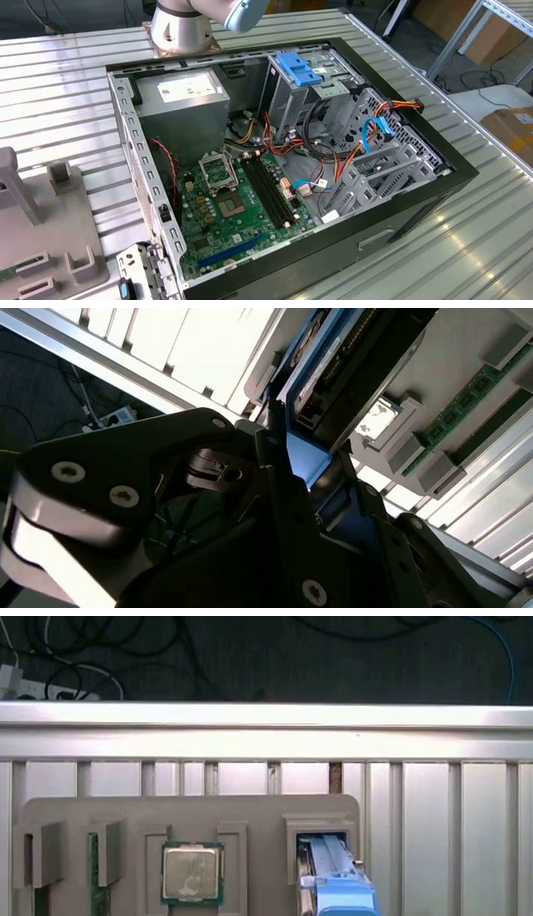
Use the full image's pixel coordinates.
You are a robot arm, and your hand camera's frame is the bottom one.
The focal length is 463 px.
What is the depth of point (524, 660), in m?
1.157
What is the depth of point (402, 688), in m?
1.132
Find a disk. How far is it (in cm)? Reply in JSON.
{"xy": [339, 891], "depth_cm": 15.3}
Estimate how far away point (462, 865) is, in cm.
30.3
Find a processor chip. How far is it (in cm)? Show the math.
Pixel: (190, 873)
Edge pixels: (161, 873), (222, 873)
Span in the image = 222 - 161 = 61 px
Physical span ≈ 3.6 cm
Distance = focal length · physical span / span in the image = 463 · 3.6 / 61 = 27.3 cm
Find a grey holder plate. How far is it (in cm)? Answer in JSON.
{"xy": [119, 821], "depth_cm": 27.9}
